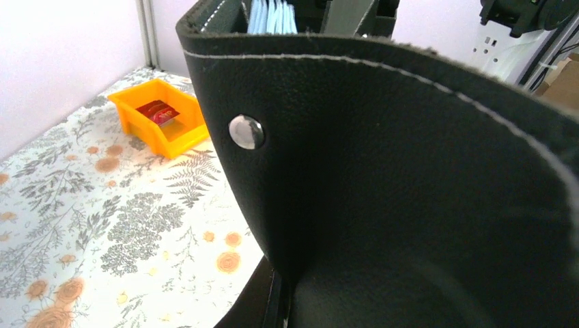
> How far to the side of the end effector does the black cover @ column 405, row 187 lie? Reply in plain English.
The lateral offset of the black cover @ column 405, row 187 from the gripper fingertips is 18 millimeters right.
